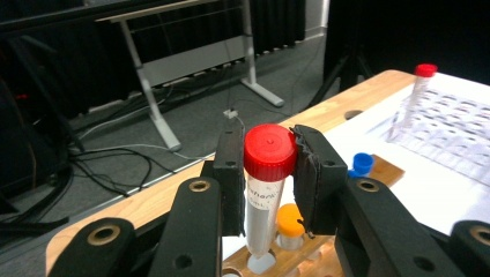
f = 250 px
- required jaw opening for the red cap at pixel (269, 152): 17 millimeters
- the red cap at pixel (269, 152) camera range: 81 millimeters
